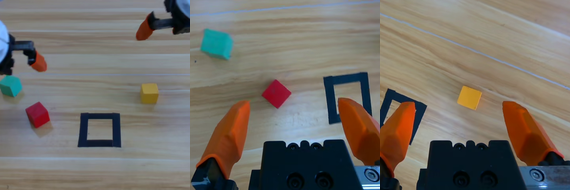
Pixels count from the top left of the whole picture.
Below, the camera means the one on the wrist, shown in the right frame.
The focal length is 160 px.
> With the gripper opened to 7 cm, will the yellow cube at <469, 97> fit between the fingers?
yes
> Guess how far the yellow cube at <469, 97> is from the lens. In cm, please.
30.9 cm
